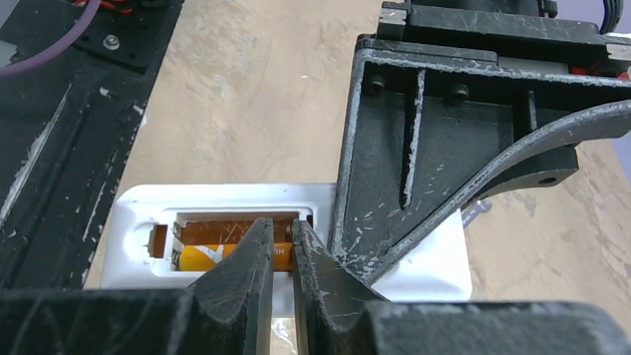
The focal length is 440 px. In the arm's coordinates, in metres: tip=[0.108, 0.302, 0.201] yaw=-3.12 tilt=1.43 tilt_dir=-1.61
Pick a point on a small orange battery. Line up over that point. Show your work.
Small orange battery: at (200, 257)
Where the gripper would land: (173, 338)
Offset right in the image ≈ -0.022 m (as if seen from straight overhead; perspective puts the point's pixel right of the landing spot)
Offset up in the image ≈ -0.004 m
Image right, in the arm's axes = (cos(yaw), sin(yaw)) = (cos(-3.12), sin(-3.12)) = (-1.000, -0.022)
Image up, in the arm's axes = (-sin(yaw), cos(yaw)) = (0.022, -1.000)
Move = offset right * image right + offset up * image up = -0.022 * (-1.000, -0.022) + (-0.004) * (0.022, -1.000) = (0.022, 0.004) m
Goal = tip + move = (0.108, 0.302) + (0.022, 0.004) = (0.130, 0.306) m
Distance to move = sqrt(0.022^2 + 0.004^2) = 0.022 m
Lined up before the move (within 0.02 m)? 0.022 >= 0.02, so no
